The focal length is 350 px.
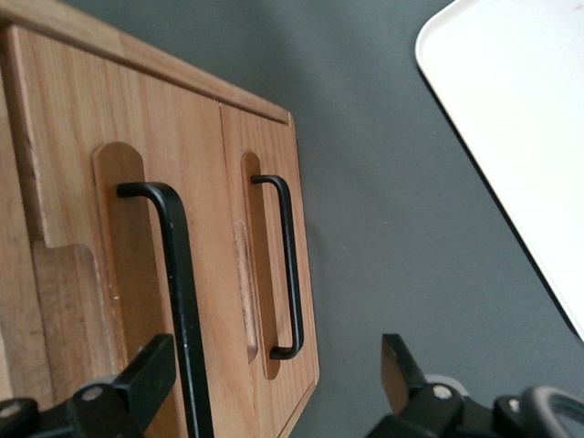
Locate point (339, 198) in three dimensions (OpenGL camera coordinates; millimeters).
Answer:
(53, 26, -429)

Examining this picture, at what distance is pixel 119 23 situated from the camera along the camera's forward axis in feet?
1.687

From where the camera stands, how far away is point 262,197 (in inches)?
13.25

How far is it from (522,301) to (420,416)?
357mm

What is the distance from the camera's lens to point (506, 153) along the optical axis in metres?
0.354

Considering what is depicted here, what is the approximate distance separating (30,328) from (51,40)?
0.124m

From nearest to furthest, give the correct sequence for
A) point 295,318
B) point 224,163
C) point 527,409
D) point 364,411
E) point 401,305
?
point 527,409 < point 224,163 < point 295,318 < point 401,305 < point 364,411

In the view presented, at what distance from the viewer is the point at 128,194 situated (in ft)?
0.575

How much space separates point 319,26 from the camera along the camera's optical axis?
0.409 metres

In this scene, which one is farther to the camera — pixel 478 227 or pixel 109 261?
pixel 478 227

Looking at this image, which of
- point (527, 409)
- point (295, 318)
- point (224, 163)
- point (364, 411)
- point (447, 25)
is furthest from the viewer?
point (364, 411)

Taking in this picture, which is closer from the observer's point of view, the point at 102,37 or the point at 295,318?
the point at 102,37

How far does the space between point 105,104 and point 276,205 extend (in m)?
0.206

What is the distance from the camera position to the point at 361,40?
0.394 metres

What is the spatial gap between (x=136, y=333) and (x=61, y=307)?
0.136 ft

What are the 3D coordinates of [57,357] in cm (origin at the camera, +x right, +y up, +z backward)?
(-9.9, -5.7, -14.5)

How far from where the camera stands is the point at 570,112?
0.331 metres

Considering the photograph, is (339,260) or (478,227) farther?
(339,260)

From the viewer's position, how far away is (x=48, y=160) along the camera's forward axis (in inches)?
5.79

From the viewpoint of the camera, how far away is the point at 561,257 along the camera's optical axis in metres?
0.349

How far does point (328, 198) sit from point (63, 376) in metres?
0.332

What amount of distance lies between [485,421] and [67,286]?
162 mm

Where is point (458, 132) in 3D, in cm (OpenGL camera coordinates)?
(17.1, 9.2, -36.8)
